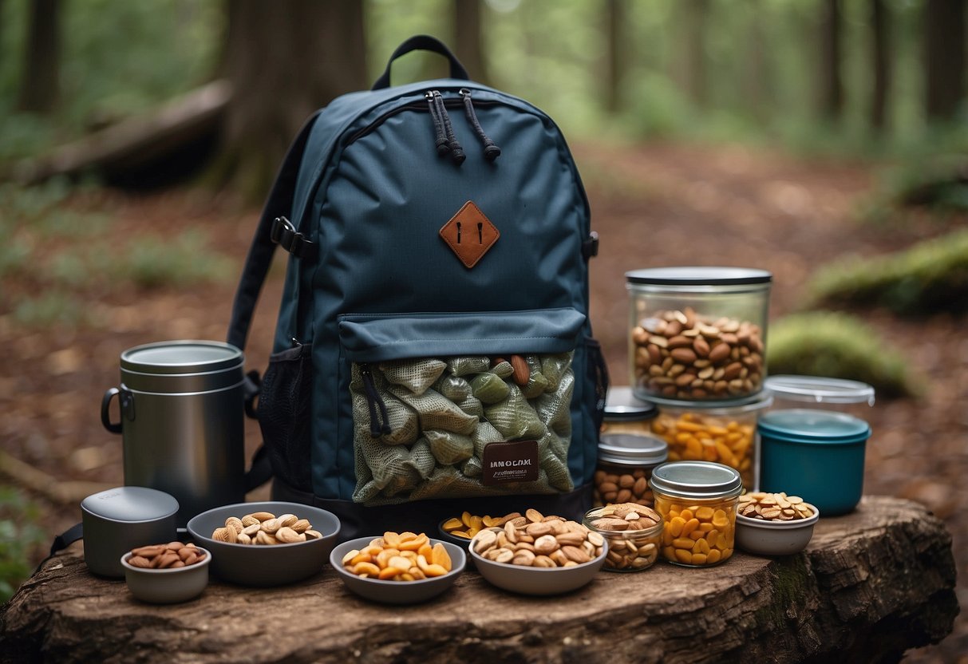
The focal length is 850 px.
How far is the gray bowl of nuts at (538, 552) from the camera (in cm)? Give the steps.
Endpoints: (472, 537), (598, 572)
Physical span: about 28.9 cm
Apparent span = sqrt((598 - 472)^2 + (572 - 537)^2) = 131 px
Distance = focal length * physical span / apparent span = 850 * 28.9 / 131 = 187.5 cm
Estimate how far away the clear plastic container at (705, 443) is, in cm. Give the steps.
Endpoints: (656, 403), (771, 403)
Physical span: about 34.2 cm
Apparent span = 771 - 656 = 115 px
Distance = focal length * physical span / apparent span = 850 * 34.2 / 115 = 252.8 cm
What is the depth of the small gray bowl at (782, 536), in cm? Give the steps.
Endpoints: (735, 535), (813, 532)
Physical span: about 19.6 cm
Apparent span = sqrt((813 - 735)^2 + (535 - 532)^2) = 78 px
Distance = focal length * physical span / apparent span = 850 * 19.6 / 78 = 213.6 cm
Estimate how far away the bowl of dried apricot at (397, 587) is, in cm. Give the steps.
Endpoints: (329, 560), (465, 566)
Physical span: about 29.6 cm
Apparent span = sqrt((465 - 329)^2 + (566 - 560)^2) = 136 px
Distance = focal length * physical span / apparent span = 850 * 29.6 / 136 = 185.0 cm
